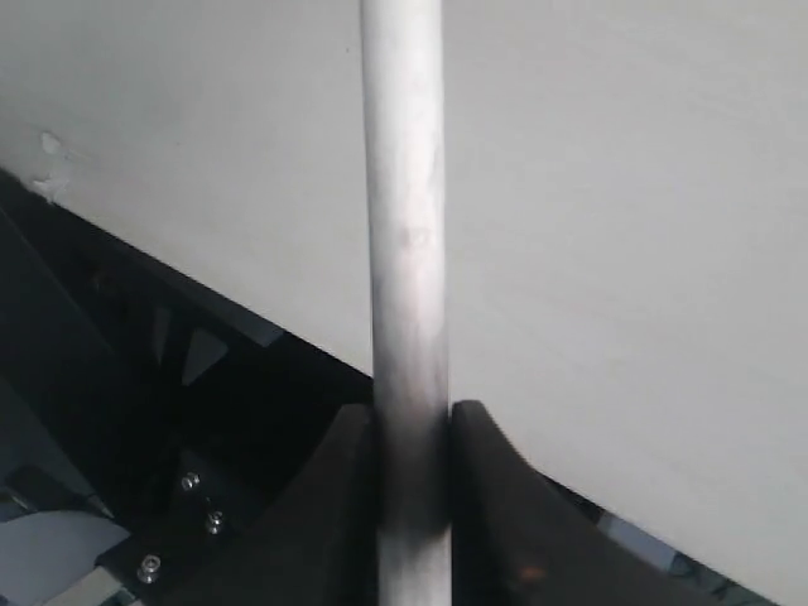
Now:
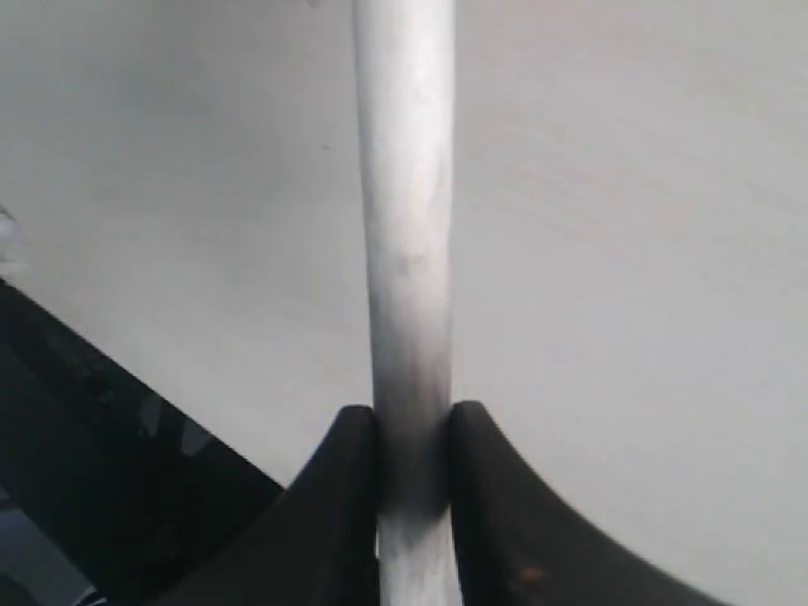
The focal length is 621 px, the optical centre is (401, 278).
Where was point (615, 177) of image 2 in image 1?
[566, 54]
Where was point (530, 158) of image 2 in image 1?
[506, 46]
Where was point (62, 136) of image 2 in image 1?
[113, 64]
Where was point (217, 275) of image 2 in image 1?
[252, 168]
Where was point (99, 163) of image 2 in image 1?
[147, 84]
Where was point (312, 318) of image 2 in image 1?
[334, 194]
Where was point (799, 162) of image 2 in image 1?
[687, 31]
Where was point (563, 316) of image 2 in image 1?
[531, 163]
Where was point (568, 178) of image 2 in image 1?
[534, 58]
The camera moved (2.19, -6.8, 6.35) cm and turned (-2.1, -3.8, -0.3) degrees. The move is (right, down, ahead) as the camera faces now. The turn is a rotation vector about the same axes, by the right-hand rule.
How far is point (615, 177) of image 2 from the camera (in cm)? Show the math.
In image 1: (566, 54)
Lens distortion: small
Without the rotation = (566, 54) rotated by (2.1, 3.8, 0.3) degrees = (615, 24)
Shift in y = 24 - 177 = -153 px
Pixels from centre = 24 - 278 = -254 px
Depth = (focal length * move down - pixels from centre * move ahead) / shift = (621 * (-6.8) - (-254) * 6.35) / (-153) = (-4222.8 - (-1612.9)) / (-153) = -2609.9 / (-153) = 17.1 cm
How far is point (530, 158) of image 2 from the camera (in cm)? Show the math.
In image 1: (506, 46)
Lens distortion: small
Without the rotation = (506, 46) rotated by (2.1, 3.8, 0.3) degrees = (552, 17)
Shift in y = 17 - 158 = -141 px
Pixels from centre = 17 - 278 = -261 px
Depth = (focal length * move down - pixels from centre * move ahead) / shift = (621 * (-6.8) - (-261) * 6.35) / (-141) = (-4222.8 - (-1657.35)) / (-141) = -2565.45 / (-141) = 18.2 cm
